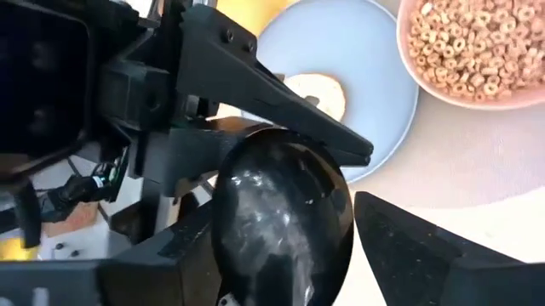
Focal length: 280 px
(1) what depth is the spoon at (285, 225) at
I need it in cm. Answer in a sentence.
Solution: The spoon at (285, 225) sits about 8.6cm away.
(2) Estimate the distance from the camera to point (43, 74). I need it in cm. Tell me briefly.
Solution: Somewhere near 9.1cm.
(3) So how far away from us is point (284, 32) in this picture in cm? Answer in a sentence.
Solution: I'd say 41.0cm.
